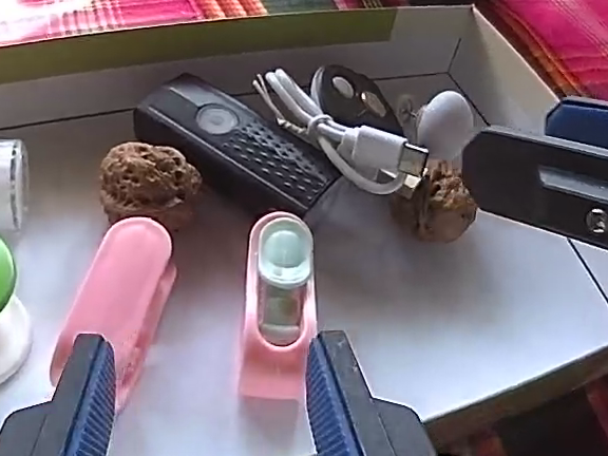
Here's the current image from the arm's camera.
Operator: Suppose wrapping paper unrolled sideways across the frame reached the pink clip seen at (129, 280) first and the black remote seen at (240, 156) second. Which edge, right or left, did it start at?
Robot: left
Operator: If the pink clip is struck on the side facing away from the black remote, which way does it get knocked from the camera's view, right or left?
Robot: right
